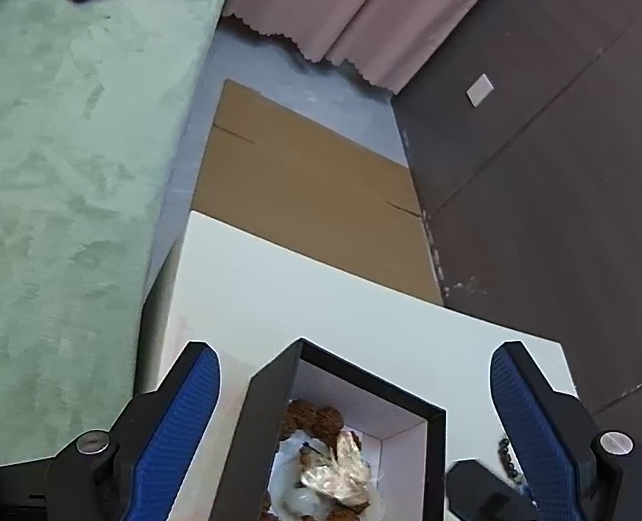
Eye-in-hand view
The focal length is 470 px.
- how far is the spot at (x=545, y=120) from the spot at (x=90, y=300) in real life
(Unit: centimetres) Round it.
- 113 cm
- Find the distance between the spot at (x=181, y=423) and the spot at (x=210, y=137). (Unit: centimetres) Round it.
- 106 cm
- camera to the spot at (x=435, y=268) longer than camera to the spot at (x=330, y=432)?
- Yes
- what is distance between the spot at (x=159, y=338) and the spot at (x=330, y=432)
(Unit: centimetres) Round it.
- 11 cm
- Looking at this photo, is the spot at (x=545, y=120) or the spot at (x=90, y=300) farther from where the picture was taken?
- The spot at (x=545, y=120)
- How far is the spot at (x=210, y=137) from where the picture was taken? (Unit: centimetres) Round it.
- 107 cm
